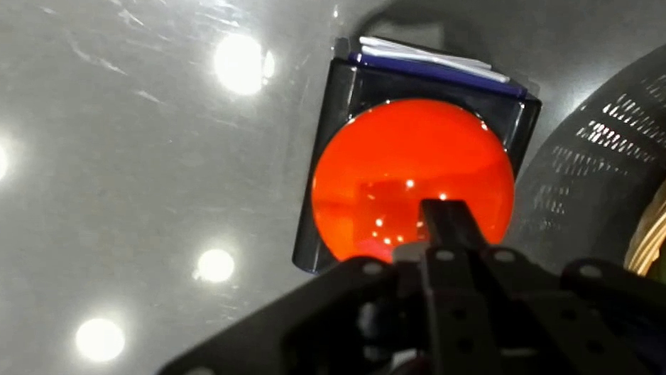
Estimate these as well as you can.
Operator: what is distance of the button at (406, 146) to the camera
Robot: Roughly 20.2 centimeters.
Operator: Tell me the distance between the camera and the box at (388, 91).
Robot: Roughly 22.4 centimeters.
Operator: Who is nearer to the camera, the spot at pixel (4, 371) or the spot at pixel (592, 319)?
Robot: The spot at pixel (592, 319).
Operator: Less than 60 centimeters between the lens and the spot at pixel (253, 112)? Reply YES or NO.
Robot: YES.
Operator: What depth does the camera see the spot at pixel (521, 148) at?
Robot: Roughly 23.4 centimeters.
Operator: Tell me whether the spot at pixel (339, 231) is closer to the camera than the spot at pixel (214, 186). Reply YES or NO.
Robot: YES.
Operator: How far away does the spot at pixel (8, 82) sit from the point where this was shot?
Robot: Roughly 30.3 centimeters.
